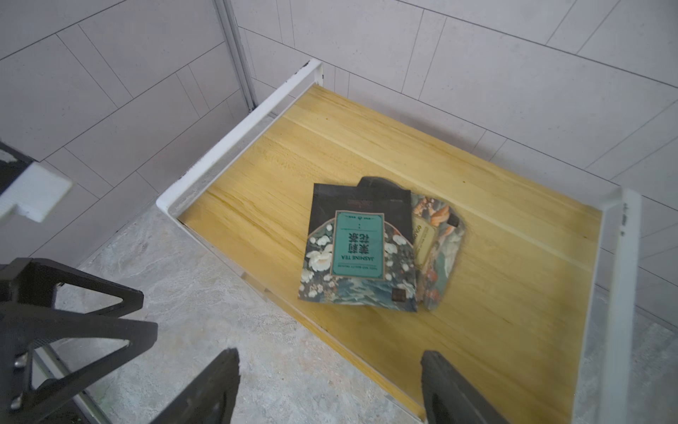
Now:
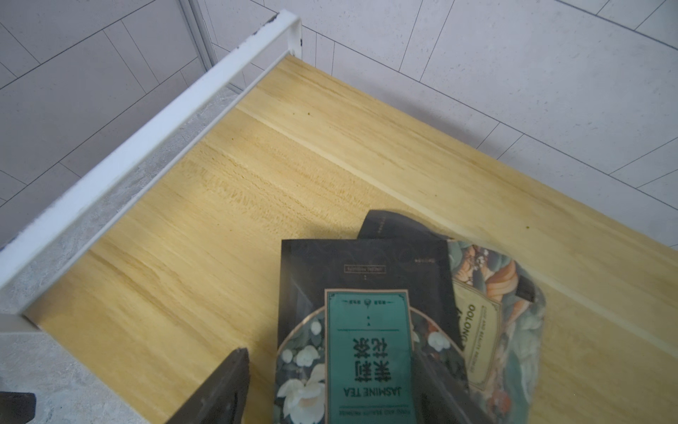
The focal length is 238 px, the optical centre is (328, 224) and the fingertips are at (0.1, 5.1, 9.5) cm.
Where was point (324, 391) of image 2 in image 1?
[331, 256]
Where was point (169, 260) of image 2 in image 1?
[248, 195]
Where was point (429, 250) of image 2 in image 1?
[399, 195]
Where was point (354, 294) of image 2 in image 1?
[352, 213]
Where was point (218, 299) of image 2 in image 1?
[275, 214]
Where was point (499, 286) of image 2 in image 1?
[438, 218]
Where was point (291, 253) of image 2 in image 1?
[318, 191]
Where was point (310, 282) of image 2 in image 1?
[328, 206]
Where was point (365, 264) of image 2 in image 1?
[360, 200]
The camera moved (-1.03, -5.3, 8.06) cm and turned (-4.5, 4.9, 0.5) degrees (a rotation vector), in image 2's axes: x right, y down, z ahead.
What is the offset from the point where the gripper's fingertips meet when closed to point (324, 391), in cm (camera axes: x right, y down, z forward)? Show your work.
Same point in image 1: (331, 256)
Lens distortion: small
Without the rotation = (331, 256) rotated by (4.5, -4.9, -0.5) degrees = (311, 237)
Shift in y = 237 - 391 = -154 px
Pixels from centre = 237 - 224 = 13 px
Depth = (focal length · move down - pixels from centre · move ahead) / shift = (238 · (-5.3) - 13 · 8.06) / (-154) = (-1261.4 - 104.78) / (-154) = -1366.18 / (-154) = 8.9 cm
Right of the camera ≈ -0.2 cm
Down from the camera ≈ 5.8 cm
Offset = (right, down, depth) - fingertips = (-0.2, 5.8, 8.9) - (0.1, 5.1, 9.5) = (-0.3, 0.7, -0.6) cm
Between the fingers? yes
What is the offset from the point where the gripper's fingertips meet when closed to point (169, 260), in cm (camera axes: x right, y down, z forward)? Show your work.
Same point in image 1: (248, 195)
Lens distortion: small, but non-square pixels can throw off triangulation
Estimated depth ≈ 11.1 cm
Right of the camera ≈ -7.4 cm
Down from the camera ≈ 1.5 cm
Offset = (right, down, depth) - fingertips = (-7.4, 1.5, 11.1) - (0.1, 5.1, 9.5) = (-7.5, -3.6, 1.6) cm
Between the fingers? no
